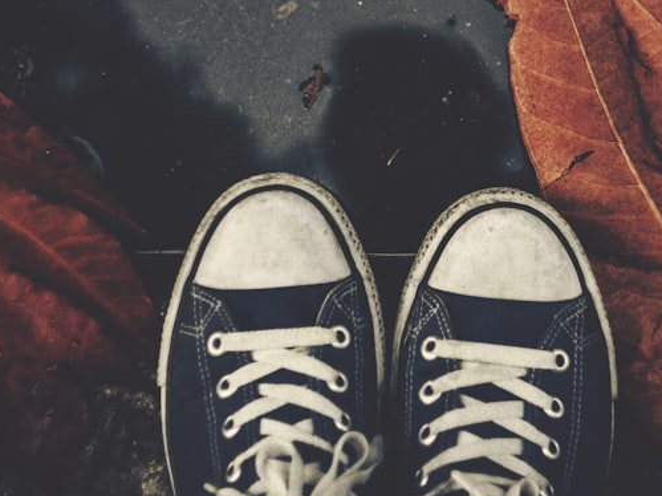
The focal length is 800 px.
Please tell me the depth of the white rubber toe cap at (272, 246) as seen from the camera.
38.6 cm.

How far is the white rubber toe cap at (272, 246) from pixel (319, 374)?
6.6 cm.

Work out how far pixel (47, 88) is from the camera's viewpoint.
38.9 cm.

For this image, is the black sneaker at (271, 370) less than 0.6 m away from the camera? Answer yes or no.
Yes.

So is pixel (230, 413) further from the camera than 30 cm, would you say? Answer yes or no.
Yes.

